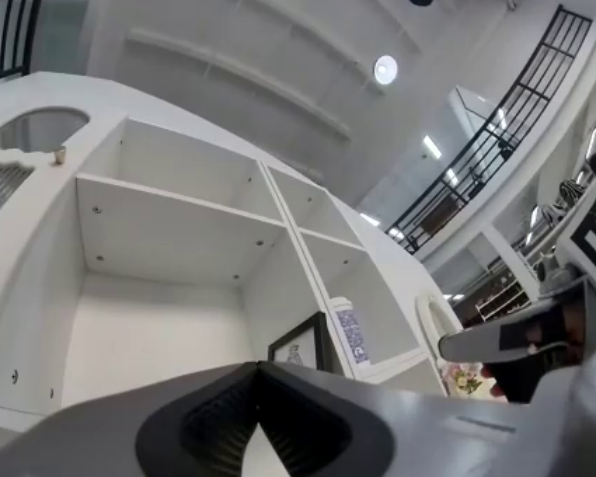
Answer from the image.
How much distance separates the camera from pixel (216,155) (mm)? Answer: about 569 millimetres
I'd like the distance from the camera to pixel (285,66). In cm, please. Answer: about 322.4 centimetres
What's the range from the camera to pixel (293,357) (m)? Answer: about 0.304 metres
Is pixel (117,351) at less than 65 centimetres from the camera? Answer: yes
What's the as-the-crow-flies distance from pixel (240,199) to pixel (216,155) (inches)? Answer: about 6.4 inches
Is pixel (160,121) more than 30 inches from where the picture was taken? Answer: yes
